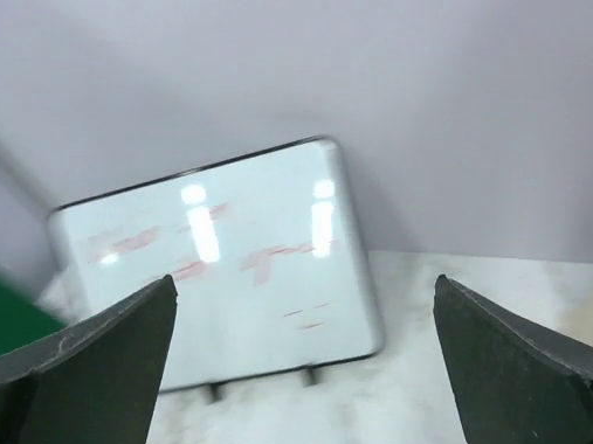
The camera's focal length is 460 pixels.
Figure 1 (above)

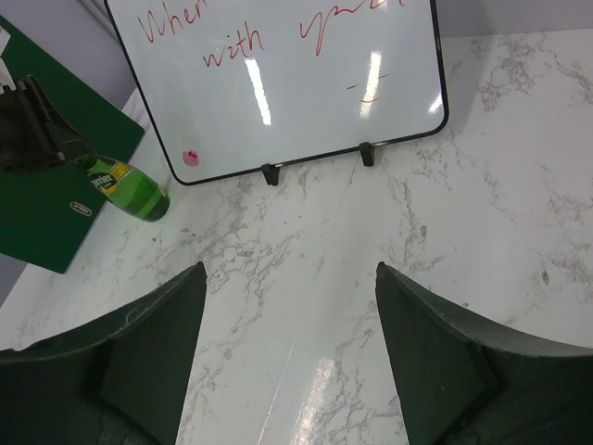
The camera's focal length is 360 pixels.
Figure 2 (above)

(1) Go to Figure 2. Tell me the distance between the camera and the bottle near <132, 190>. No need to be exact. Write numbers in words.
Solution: Fifty-five centimetres
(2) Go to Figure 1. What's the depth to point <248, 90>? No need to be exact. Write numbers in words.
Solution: Fifty-eight centimetres
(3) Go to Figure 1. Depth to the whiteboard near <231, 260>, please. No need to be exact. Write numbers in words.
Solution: Sixty-two centimetres
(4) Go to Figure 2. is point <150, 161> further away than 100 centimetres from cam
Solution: No
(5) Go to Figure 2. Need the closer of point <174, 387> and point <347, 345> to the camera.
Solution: Point <174, 387>
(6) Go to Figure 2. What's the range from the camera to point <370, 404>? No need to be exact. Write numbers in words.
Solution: Thirty-seven centimetres
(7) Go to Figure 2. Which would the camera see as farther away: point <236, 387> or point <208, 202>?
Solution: Point <208, 202>
